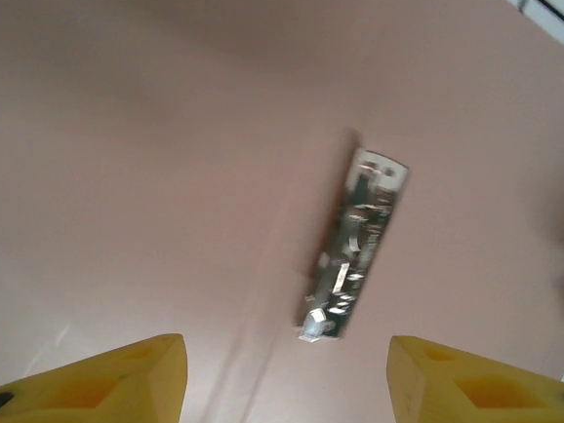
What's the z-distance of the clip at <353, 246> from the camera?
Somewhere near 8.0 in.
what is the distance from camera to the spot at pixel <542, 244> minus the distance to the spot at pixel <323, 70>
The spot at pixel <542, 244> is farther by 2.6 in.
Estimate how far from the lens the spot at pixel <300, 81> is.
That's 7.1 in.
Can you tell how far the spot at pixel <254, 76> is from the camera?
Estimated at 6.8 in.
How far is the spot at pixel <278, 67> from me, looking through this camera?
Approximately 6.9 in.
